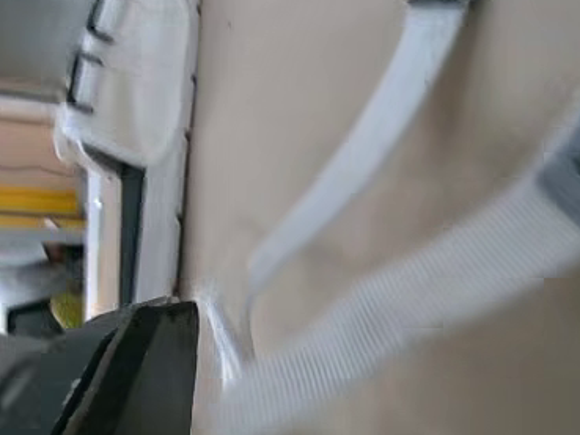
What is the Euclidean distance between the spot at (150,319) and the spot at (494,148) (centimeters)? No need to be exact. 9
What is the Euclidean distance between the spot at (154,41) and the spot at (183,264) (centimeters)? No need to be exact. 13
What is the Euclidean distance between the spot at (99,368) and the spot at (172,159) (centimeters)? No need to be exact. 31
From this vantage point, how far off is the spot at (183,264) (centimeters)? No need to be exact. 38
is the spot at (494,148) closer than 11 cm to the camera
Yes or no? no
